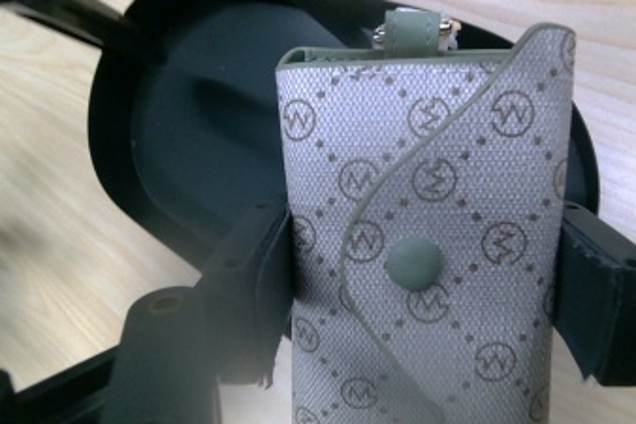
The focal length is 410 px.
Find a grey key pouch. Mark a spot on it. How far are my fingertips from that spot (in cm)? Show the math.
Where the fingertips would meet: pixel (408, 221), depth ≈ 11.2 cm
Grey key pouch: pixel (429, 255), depth ≈ 7.7 cm
Ahead = object depth - fingertip depth = 7.7 - 11.2 = -3.5 cm
Right of the fingertips ≈ 0.1 cm
Down from the fingertips ≈ 0.4 cm
Total distance = sqrt(ahead^2 + right^2 + down^2) = sqrt((-3.5)^2 + 0.1^2 + 0.4^2) = 3.5 cm
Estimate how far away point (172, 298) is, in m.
0.065
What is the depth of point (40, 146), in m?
0.326
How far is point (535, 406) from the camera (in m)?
0.083
